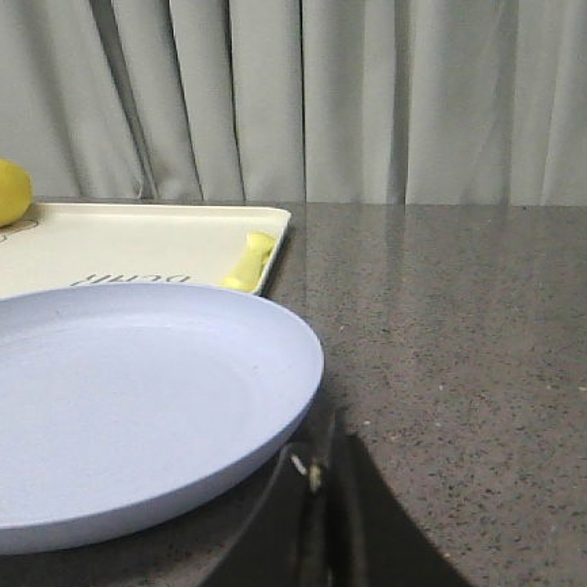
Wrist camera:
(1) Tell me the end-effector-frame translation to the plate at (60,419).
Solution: 12.6 centimetres left, 9.2 centimetres down and 18.6 centimetres forward.
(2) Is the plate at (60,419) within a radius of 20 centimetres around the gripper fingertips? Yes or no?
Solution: No.
